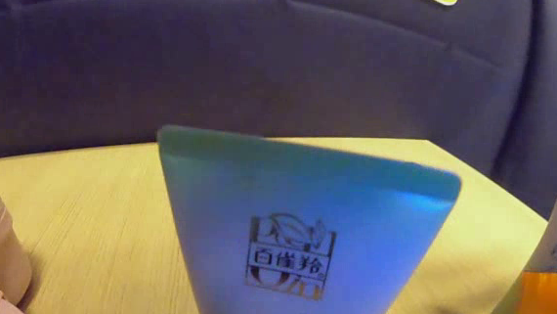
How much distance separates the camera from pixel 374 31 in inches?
15.12

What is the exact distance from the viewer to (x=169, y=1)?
30.4 cm

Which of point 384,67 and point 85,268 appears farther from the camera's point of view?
point 384,67

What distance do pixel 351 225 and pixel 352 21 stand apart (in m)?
0.398

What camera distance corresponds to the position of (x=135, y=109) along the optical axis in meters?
0.381

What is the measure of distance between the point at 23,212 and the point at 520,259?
1.702 ft

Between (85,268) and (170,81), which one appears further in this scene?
(170,81)

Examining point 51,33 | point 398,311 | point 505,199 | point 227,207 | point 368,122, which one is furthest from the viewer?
point 368,122

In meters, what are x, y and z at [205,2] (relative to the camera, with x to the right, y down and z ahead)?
(-0.081, -0.207, 0.317)

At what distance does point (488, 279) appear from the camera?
0.212 meters

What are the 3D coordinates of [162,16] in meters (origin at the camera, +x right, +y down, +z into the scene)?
(-0.130, -0.191, 0.313)

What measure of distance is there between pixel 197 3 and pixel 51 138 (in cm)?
28.9

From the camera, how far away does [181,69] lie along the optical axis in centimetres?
36.4

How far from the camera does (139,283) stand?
0.184 m

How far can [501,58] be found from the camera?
17.65 inches

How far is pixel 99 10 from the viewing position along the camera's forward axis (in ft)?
0.930

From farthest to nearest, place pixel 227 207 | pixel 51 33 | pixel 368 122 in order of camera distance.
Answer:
1. pixel 368 122
2. pixel 51 33
3. pixel 227 207

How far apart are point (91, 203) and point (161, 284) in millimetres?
145

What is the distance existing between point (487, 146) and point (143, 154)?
64.5 cm

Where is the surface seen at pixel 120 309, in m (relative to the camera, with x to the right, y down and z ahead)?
(-0.102, 0.107, 0.158)

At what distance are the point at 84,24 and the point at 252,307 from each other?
38.8 cm

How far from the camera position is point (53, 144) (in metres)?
0.372
